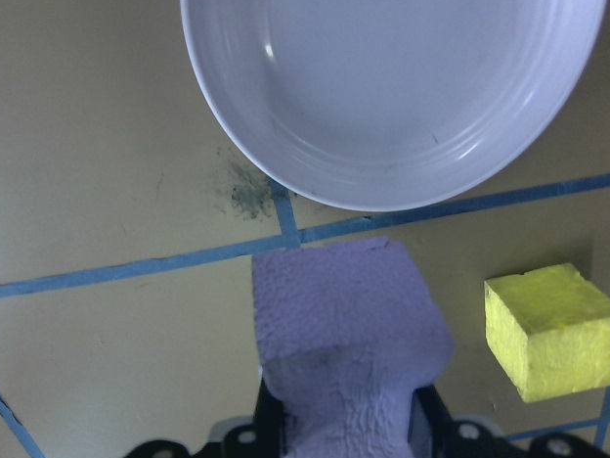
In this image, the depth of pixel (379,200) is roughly 25.7 centimeters.
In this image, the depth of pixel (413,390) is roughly 13.6 centimeters.
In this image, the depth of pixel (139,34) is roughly 23.0 centimeters.
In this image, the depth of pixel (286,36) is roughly 23.2 centimeters.
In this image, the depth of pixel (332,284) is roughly 14.8 centimeters.
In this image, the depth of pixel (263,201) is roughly 27.9 centimeters.
